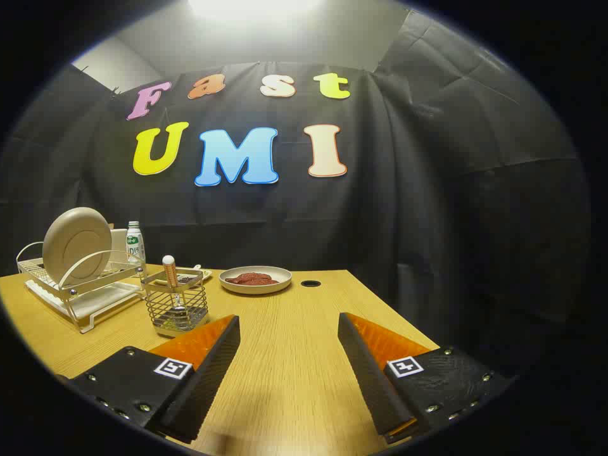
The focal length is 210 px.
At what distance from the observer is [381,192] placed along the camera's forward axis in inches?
31.79

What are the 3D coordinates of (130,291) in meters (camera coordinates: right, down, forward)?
(-0.385, 0.159, 0.319)

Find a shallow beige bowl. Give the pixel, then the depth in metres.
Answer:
(254, 279), 0.524 metres

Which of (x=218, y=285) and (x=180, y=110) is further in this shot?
(x=180, y=110)

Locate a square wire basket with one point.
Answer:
(176, 309)

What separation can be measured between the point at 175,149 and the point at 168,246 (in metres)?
0.501

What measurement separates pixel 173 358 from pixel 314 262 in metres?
0.757

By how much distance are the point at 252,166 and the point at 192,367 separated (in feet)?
2.752

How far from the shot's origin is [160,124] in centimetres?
73.8

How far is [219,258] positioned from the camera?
773 mm

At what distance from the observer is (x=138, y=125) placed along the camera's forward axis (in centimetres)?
71.3

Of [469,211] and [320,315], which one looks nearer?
[320,315]

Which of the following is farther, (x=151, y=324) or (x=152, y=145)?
(x=152, y=145)

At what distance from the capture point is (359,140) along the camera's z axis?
833mm

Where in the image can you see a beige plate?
[76, 246]

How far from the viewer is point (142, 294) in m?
0.337

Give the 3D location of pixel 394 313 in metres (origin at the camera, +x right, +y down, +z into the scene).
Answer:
(0.164, 0.172, 0.317)

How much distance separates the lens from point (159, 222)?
2.416 feet

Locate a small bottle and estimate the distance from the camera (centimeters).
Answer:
(135,244), 47.4 centimeters

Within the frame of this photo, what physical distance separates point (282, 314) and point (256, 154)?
0.725 metres

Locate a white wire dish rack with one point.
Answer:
(83, 287)

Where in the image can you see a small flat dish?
[206,275]

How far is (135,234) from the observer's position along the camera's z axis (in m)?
0.479
